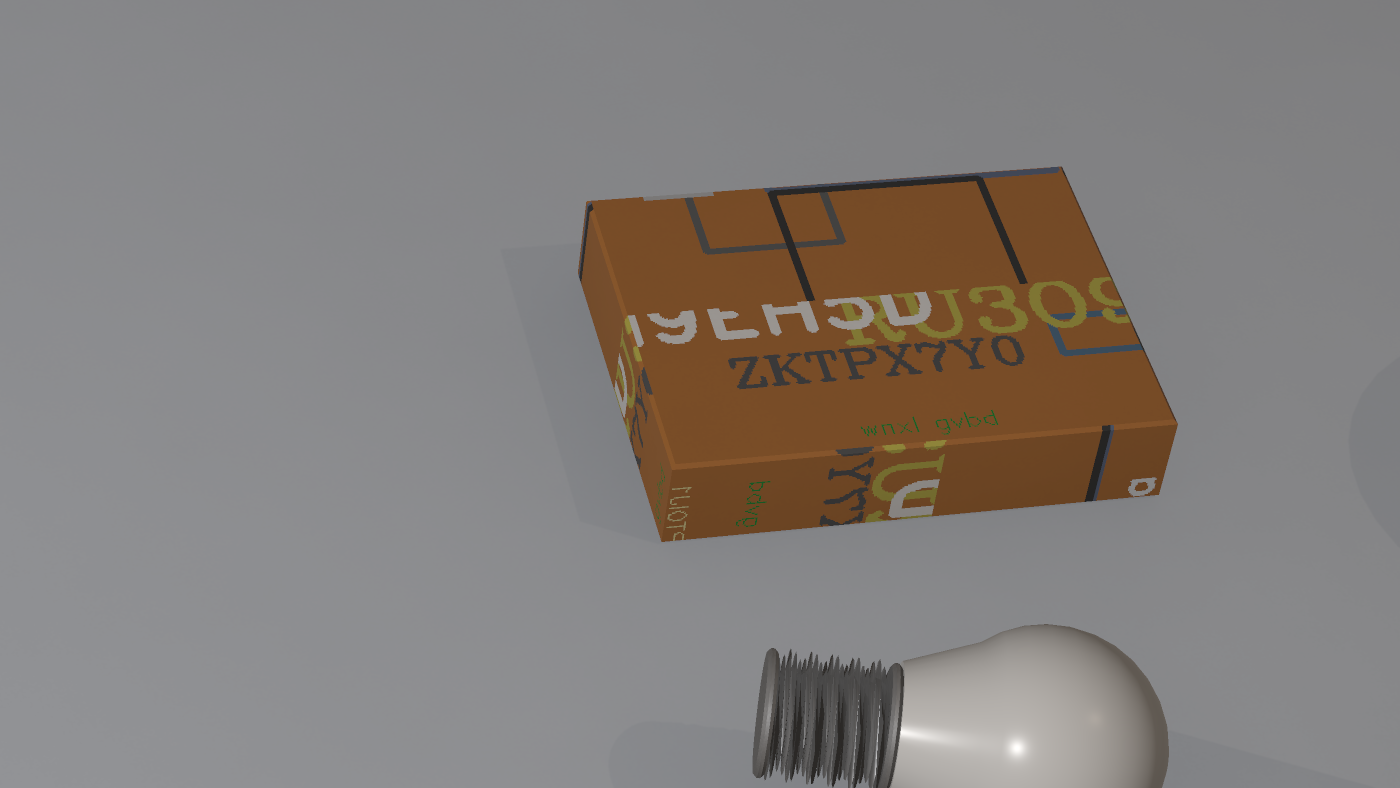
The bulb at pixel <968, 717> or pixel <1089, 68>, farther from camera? pixel <1089, 68>
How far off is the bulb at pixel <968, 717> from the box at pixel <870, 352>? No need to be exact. 5 in
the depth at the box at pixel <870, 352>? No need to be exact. 33 in
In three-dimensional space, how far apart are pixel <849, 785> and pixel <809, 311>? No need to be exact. 5 in
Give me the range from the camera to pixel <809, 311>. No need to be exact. 33 in
